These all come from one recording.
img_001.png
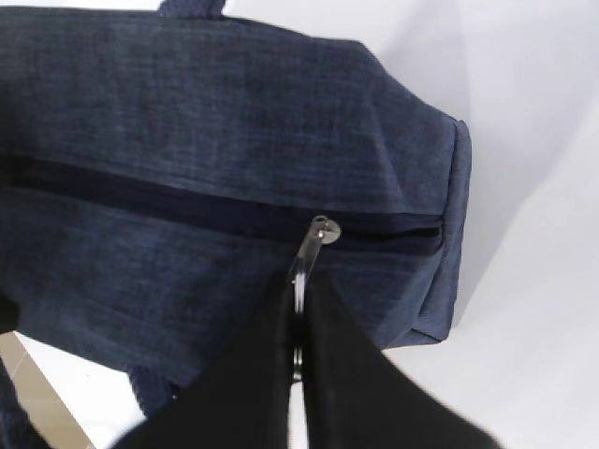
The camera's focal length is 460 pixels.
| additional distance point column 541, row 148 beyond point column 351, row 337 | 0.181 m. |
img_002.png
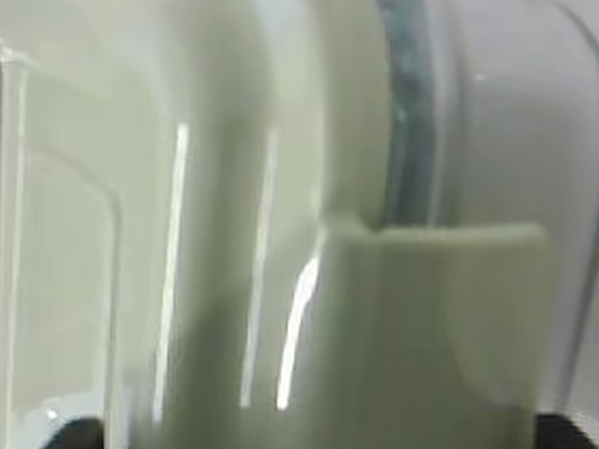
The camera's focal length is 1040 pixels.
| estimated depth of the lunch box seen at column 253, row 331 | 0.100 m. |
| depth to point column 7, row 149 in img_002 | 0.154 m. |
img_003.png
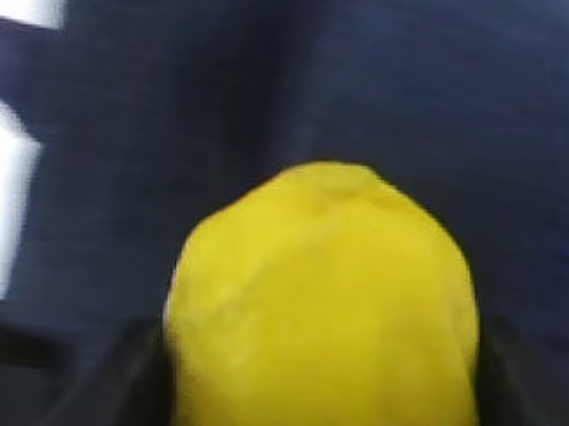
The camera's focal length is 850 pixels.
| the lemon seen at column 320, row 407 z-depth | 0.097 m. |
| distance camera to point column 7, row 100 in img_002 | 0.152 m. |
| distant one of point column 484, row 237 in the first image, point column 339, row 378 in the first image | Point column 484, row 237 in the first image. |
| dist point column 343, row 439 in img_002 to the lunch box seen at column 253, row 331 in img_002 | 0.013 m. |
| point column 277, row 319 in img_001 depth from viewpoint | 0.091 m. |
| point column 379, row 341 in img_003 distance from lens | 0.098 m. |
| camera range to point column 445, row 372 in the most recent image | 0.102 m. |
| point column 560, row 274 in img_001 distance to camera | 0.257 m. |
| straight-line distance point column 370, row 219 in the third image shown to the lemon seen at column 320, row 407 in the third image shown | 0.024 m. |
